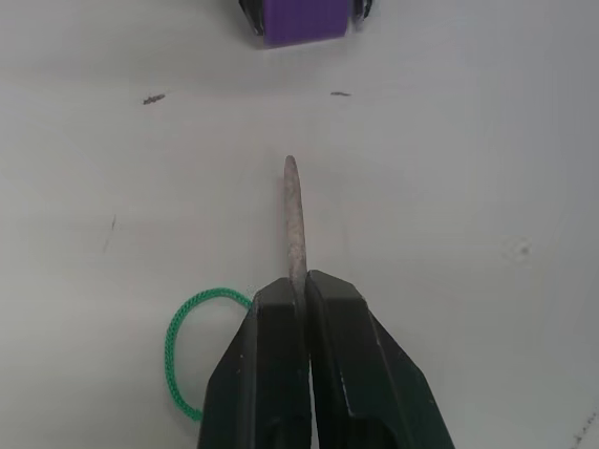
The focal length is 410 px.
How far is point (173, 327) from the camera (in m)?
0.107
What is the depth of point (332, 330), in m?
0.069
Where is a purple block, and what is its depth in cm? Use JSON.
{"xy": [292, 21], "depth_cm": 13.3}
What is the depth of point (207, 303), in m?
0.110
